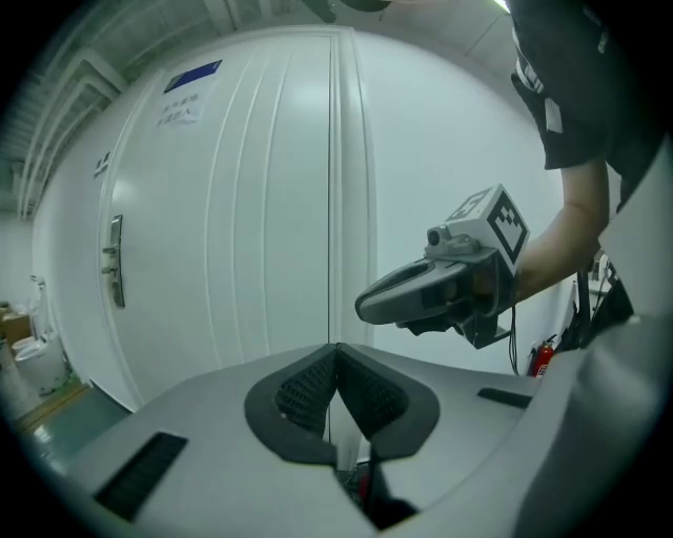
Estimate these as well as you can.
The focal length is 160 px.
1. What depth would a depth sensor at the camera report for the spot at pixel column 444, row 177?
406 millimetres
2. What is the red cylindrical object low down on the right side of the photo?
It looks like a fire extinguisher.
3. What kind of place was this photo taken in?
It was taken indoors, in a plain room or corridor with pale walls and exposed pipes overhead.
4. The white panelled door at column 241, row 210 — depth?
360 millimetres
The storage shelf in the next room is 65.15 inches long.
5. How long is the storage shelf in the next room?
The storage shelf in the next room is 65.15 inches long.
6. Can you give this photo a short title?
Handheld gripper by a closed door
